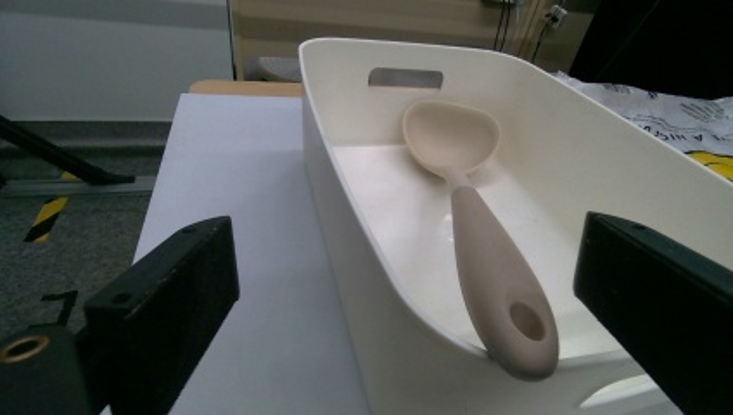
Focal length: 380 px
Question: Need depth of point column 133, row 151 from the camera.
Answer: Point column 133, row 151 sits about 1.329 m away.

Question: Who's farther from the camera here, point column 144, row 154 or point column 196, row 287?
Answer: Point column 144, row 154 is further away.

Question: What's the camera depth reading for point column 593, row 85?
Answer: Somewhere near 0.494 m.

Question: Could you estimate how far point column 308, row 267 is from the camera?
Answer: About 0.233 m.

